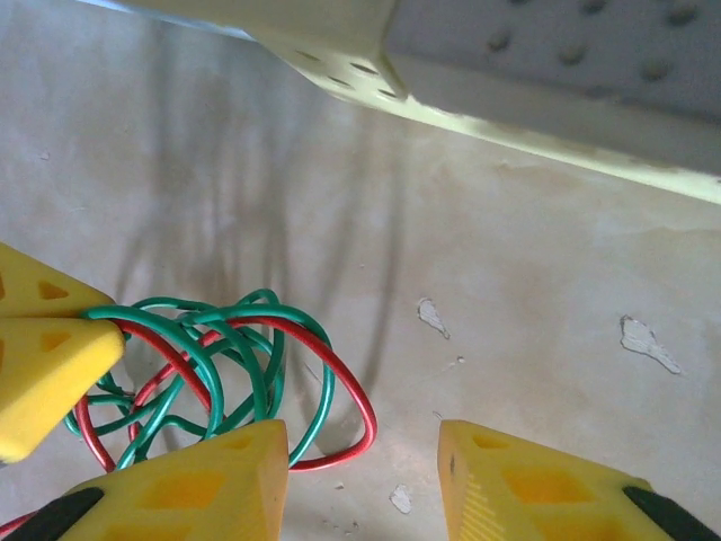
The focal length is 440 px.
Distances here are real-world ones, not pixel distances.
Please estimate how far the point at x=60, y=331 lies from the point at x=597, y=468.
0.114 m

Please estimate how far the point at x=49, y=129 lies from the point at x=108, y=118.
0.036 m

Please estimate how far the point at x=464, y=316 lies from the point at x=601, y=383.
0.037 m

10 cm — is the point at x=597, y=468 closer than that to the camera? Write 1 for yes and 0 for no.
1

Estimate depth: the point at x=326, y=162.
0.139 m

